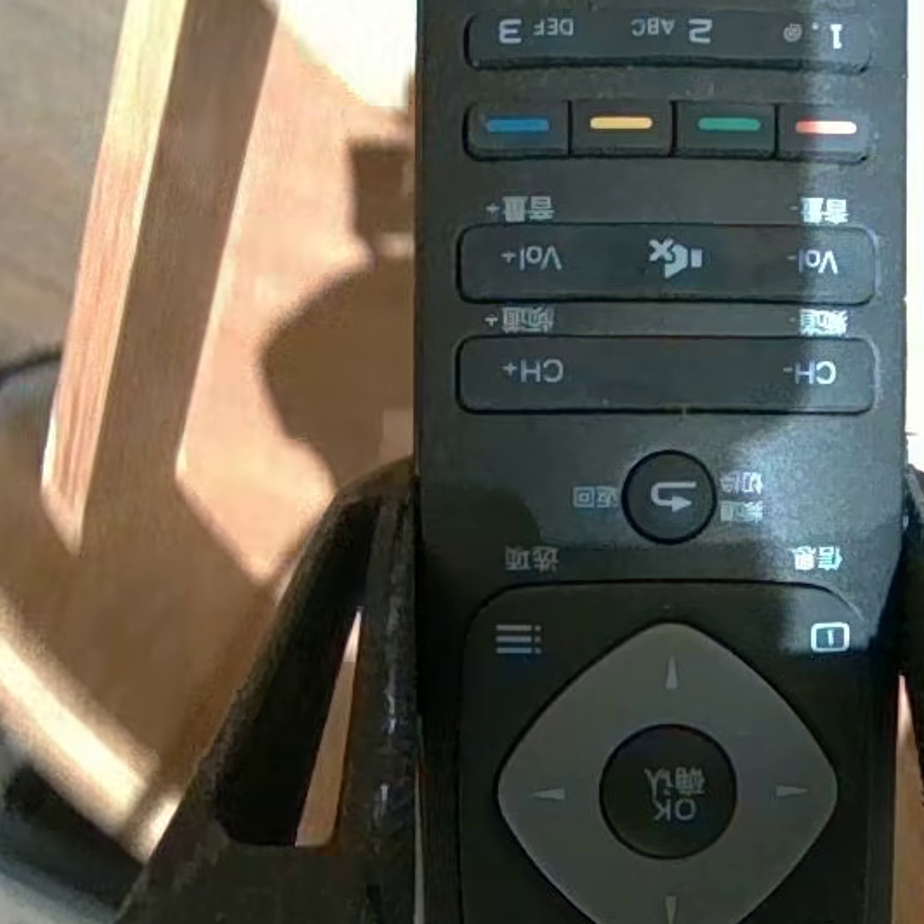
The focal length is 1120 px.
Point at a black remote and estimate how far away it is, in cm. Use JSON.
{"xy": [662, 19], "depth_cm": 8.5}
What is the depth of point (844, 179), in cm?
8.4
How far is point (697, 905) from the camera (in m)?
0.083
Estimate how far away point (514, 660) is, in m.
0.086
